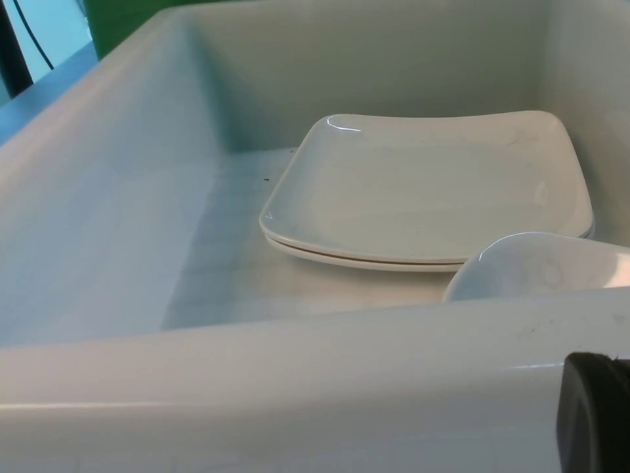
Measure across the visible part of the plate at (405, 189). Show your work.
Actual span ≈ 24.6 cm
Edge pixels: (273, 192), (585, 185)
Span in pixels = sqrt((585 - 273)^2 + (192 - 185)^2) = 312 px
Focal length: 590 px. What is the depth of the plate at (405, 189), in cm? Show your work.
Depth = focal length * actual span / span in pixels = 590 * 24.6 / 312 = 46.5 cm
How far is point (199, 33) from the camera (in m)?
0.546
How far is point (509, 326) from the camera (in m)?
0.165
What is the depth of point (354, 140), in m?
0.562
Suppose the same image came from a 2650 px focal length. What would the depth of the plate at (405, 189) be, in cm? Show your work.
Depth = focal length * actual span / span in pixels = 2650 * 24.6 / 312 = 208.9 cm
